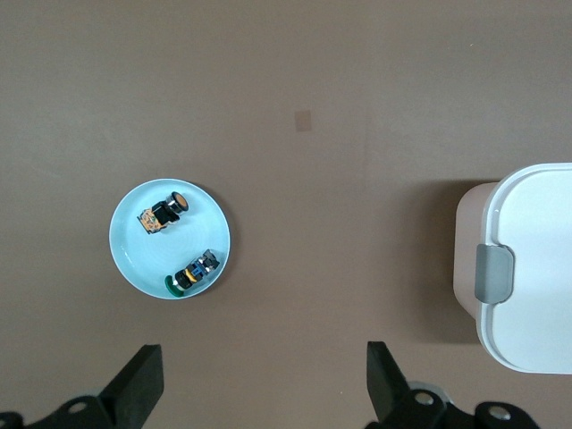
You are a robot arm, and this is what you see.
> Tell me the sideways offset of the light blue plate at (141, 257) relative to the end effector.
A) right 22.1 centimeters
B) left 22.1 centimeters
B
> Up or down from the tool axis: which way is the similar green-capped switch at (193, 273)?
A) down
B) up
A
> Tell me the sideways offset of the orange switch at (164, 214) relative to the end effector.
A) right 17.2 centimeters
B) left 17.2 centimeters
B
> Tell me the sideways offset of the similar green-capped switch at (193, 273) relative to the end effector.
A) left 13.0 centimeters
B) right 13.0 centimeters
A
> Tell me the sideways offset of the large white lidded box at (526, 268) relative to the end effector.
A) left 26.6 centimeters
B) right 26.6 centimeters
B
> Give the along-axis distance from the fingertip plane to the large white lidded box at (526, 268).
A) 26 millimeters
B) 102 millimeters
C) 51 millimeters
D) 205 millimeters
D
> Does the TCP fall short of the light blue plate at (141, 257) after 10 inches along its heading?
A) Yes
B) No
A
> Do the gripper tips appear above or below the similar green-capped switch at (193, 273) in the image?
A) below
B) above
A
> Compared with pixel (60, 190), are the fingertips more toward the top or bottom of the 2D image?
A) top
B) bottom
B
